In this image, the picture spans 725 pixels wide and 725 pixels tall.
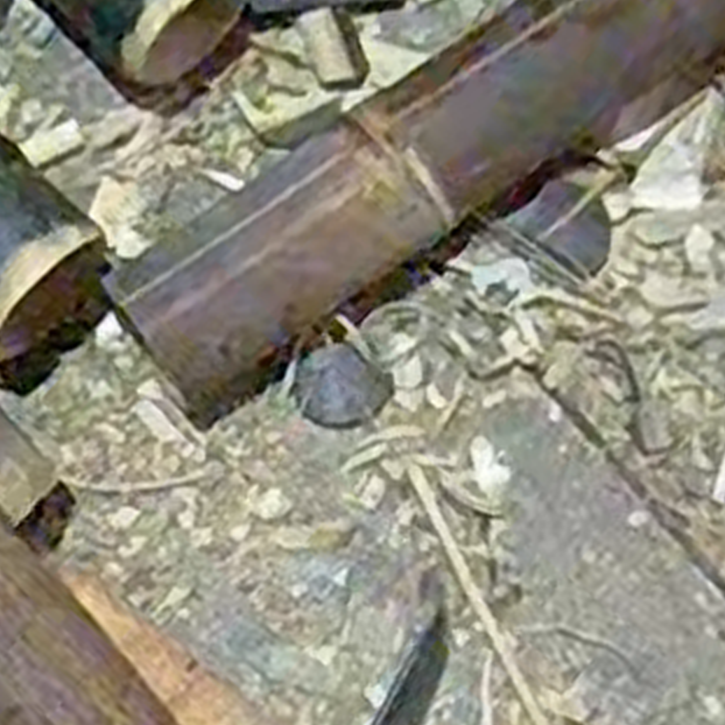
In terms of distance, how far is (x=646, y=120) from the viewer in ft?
2.002

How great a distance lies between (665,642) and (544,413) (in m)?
0.104

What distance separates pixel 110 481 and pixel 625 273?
22.4 centimetres

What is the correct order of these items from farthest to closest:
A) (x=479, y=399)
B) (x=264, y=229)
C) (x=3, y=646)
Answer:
(x=479, y=399)
(x=264, y=229)
(x=3, y=646)

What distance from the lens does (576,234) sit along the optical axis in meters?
0.588

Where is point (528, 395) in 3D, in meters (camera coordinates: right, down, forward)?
(0.067, 0.014, 0.579)

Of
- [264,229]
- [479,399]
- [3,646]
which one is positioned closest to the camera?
[3,646]

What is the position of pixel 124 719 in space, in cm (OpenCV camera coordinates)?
(-7.3, 11.0, 42.4)

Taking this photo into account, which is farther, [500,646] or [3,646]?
[500,646]

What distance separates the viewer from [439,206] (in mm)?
545

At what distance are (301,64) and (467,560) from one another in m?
0.218

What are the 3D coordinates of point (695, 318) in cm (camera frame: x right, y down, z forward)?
(13.5, -1.7, 58.5)

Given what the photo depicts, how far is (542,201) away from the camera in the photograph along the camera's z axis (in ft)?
1.929

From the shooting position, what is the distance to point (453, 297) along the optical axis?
22.96 inches

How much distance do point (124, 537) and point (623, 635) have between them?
204mm

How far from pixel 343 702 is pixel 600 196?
22.9cm

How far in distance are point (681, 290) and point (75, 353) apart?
24.7 centimetres

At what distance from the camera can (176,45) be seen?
56.5 centimetres

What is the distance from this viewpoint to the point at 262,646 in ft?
1.800

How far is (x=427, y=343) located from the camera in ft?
1.896

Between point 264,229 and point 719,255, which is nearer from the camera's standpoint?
point 264,229

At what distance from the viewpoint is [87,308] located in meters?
0.571

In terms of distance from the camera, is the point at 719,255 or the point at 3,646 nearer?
the point at 3,646
